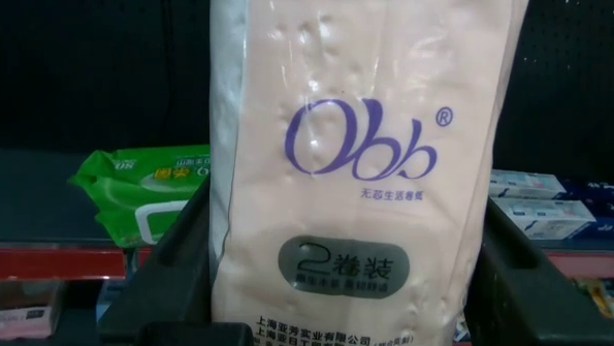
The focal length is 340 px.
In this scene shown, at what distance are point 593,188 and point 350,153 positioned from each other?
66.1cm

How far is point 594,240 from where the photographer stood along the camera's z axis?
517 mm

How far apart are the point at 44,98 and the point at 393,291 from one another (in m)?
0.628

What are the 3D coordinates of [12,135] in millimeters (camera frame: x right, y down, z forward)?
(-411, -52, 471)

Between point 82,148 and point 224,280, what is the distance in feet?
1.641

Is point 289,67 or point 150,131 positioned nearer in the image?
point 289,67

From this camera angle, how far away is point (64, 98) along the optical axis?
0.523m

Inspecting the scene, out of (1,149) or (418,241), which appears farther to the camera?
(1,149)

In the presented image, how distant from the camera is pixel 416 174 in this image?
7.4cm

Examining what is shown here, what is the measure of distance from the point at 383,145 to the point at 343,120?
1.0cm

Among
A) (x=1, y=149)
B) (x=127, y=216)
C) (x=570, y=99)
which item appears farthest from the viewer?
(x=570, y=99)

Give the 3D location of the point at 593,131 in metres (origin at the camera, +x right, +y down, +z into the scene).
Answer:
(0.627, -0.090, 0.735)

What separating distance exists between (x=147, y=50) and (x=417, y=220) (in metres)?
0.542

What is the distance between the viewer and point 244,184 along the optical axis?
0.076m

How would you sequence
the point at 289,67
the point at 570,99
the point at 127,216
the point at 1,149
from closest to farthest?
1. the point at 289,67
2. the point at 127,216
3. the point at 1,149
4. the point at 570,99

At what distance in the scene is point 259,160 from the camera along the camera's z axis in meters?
0.074

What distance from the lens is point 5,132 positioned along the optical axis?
1.547 feet

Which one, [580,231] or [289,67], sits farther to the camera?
[580,231]

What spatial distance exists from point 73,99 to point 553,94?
85.8 cm

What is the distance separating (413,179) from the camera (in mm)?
74

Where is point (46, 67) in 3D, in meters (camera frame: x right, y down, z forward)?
(-0.385, -0.156, 0.501)

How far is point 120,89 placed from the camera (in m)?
0.532

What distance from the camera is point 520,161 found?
748 mm
